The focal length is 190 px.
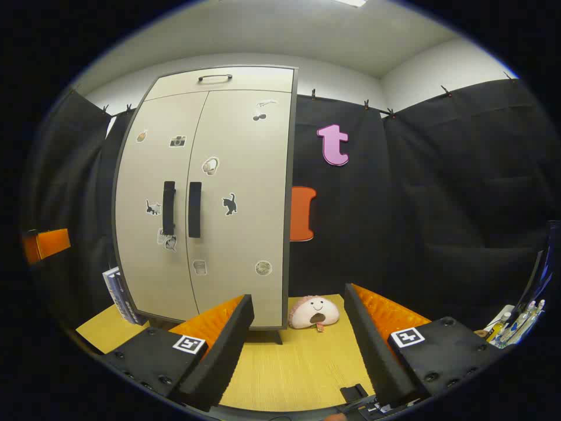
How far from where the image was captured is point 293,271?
976 millimetres

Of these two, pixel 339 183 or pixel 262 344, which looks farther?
pixel 339 183

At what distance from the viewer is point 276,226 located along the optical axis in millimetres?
480

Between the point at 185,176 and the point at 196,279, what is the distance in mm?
325

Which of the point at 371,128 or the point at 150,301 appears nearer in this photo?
the point at 150,301

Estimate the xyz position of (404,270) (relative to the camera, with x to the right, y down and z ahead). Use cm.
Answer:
(70.8, 39.1, 84.9)

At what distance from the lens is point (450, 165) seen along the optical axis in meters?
0.593

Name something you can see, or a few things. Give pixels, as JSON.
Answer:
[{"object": "wooden floor", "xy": [299, 368]}]

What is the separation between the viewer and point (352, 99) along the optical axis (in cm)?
127.7

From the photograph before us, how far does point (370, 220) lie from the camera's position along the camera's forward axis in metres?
1.027

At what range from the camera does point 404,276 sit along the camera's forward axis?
845mm

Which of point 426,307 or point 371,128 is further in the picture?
point 371,128

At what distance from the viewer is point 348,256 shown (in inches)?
39.98

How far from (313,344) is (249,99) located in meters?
1.028

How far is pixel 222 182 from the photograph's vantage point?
461 mm

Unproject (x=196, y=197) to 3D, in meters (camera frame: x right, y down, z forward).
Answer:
(-0.203, -0.037, 0.419)

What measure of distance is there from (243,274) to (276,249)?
12.3 cm

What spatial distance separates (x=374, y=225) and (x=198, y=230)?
97.9cm
